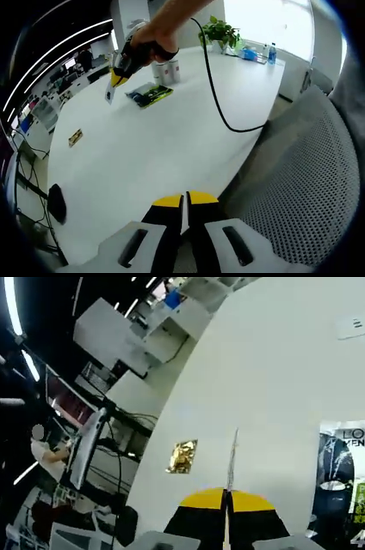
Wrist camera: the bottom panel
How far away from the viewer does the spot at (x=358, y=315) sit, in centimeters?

~15.0 cm

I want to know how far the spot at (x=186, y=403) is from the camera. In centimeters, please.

~42.1 cm

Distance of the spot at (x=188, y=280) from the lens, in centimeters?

~134.0 cm

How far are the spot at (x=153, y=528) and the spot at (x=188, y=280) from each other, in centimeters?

~175.9 cm

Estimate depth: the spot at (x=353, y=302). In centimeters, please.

~16.5 cm

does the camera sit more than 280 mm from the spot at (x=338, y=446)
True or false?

False

